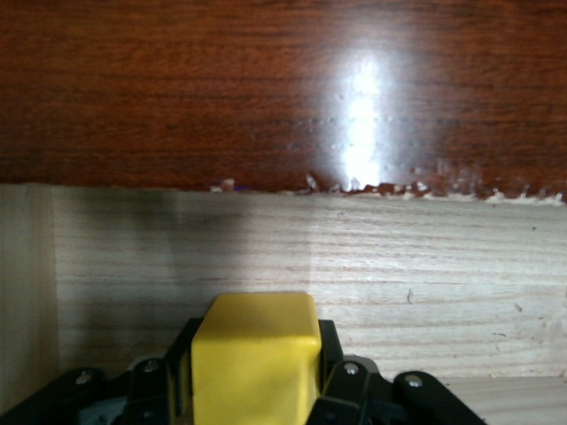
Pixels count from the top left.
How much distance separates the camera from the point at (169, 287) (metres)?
0.174 metres

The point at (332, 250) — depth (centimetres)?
18.0 centimetres

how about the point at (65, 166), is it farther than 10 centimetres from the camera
no

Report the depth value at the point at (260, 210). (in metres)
0.175 metres

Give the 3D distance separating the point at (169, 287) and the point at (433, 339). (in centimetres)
14.6 centimetres

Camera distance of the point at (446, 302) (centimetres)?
18.9 centimetres

